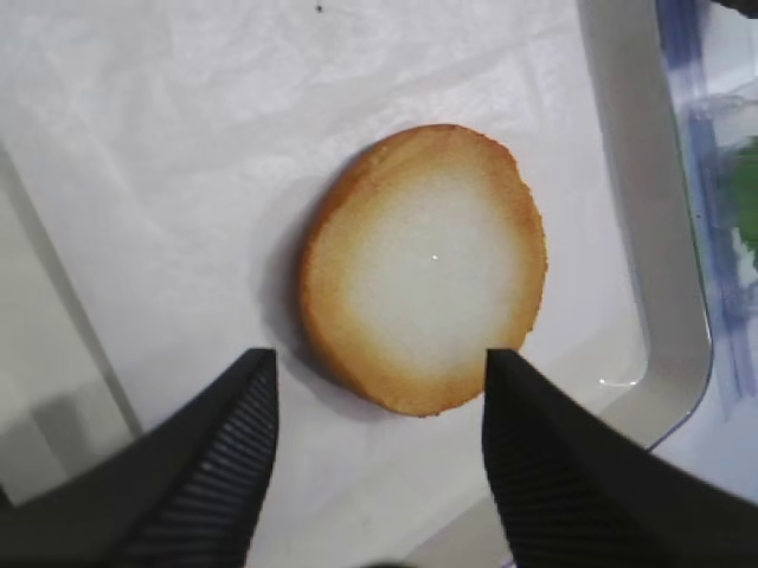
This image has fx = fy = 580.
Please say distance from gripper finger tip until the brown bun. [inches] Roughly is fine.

3 in

